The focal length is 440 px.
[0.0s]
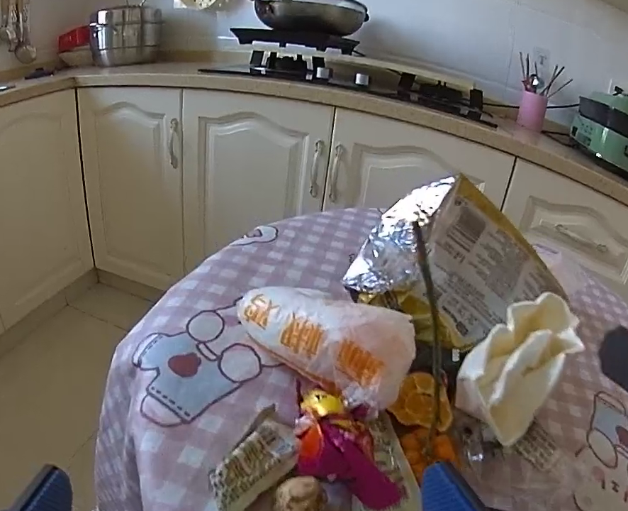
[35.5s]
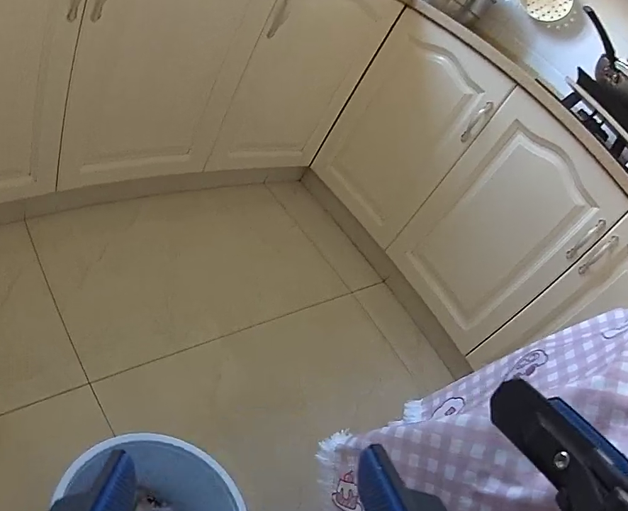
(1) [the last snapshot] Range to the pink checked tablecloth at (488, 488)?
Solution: 30.4 cm.
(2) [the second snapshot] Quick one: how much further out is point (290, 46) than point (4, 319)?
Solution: About 31.3 cm.
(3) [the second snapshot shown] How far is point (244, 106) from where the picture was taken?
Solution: I'd estimate 110.7 cm.
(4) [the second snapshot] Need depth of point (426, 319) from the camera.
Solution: It's roughly 129.5 cm from the lens.
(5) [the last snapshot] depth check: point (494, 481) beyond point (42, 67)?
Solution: No.
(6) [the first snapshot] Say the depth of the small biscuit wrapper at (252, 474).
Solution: That's 18.0 cm.
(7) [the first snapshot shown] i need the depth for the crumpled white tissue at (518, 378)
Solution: That's 18.4 cm.
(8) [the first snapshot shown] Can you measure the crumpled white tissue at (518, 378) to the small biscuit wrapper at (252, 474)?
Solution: Estimated: 13.3 cm.
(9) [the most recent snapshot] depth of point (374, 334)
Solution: 120.4 cm or so.
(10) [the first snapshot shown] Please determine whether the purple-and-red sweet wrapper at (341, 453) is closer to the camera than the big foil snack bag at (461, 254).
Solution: Yes.
